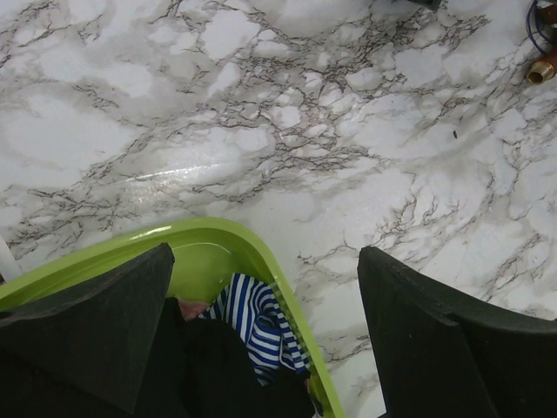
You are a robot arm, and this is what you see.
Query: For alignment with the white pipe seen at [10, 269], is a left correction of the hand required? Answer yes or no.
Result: Yes.
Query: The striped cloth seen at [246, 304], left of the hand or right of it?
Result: left
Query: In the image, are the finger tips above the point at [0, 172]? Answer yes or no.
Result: No.
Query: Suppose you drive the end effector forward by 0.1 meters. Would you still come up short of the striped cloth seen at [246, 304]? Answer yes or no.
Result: No.
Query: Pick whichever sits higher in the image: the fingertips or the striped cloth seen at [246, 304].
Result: The fingertips.
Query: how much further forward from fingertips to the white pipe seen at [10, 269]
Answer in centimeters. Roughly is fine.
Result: 8
